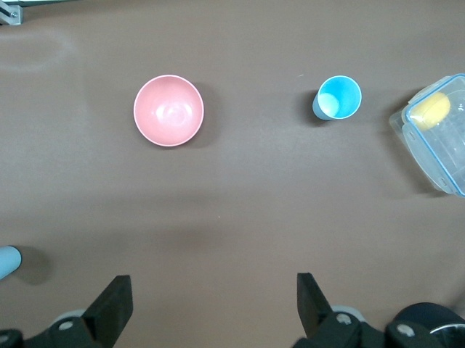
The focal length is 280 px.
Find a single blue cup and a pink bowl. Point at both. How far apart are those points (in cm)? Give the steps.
Single blue cup: pixel (338, 98), depth ≈ 55.7 cm
Pink bowl: pixel (168, 110), depth ≈ 57.0 cm
Offset across the image ≈ 34.0 cm
Depth offset = 57.0 - 55.7 = 1.3 cm
Straight-line distance = √(offset across the image² + depth offset²) = √(34.0² + 1.3²) = 34.0 cm
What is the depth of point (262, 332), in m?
0.599
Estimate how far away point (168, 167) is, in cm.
58.8
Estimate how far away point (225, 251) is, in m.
0.592
